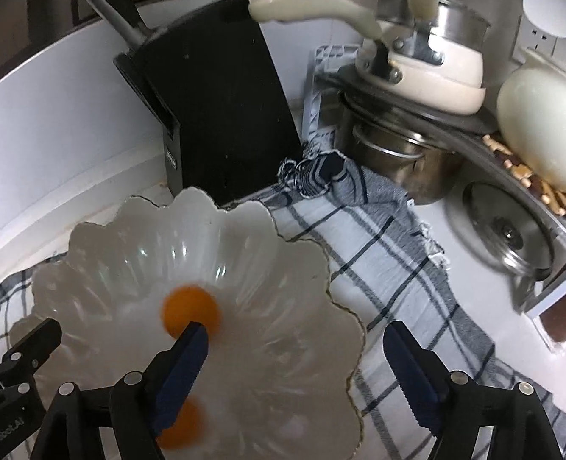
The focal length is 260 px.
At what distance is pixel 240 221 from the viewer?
8.32 inches

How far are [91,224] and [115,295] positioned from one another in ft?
0.234

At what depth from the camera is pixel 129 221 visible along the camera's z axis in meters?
0.213

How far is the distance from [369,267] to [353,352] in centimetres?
12.9

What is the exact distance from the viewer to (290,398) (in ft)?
0.510

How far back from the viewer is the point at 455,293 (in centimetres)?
23.4

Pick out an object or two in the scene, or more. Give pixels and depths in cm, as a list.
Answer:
- scalloped white bowl (93, 241): 20.0 cm

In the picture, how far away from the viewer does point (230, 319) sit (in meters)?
0.204

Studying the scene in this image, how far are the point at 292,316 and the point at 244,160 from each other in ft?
0.572

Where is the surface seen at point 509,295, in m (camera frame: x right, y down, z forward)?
(0.282, 0.074, 0.227)

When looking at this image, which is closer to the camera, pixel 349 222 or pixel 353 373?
pixel 353 373

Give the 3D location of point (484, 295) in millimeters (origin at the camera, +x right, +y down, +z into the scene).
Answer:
(233, 71, 230)

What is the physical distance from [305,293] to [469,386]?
0.132 meters

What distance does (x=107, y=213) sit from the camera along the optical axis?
310 mm

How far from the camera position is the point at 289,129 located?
0.285 m

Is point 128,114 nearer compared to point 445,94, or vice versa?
point 445,94

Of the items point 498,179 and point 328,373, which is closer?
point 328,373

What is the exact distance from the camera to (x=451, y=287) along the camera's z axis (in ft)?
0.782
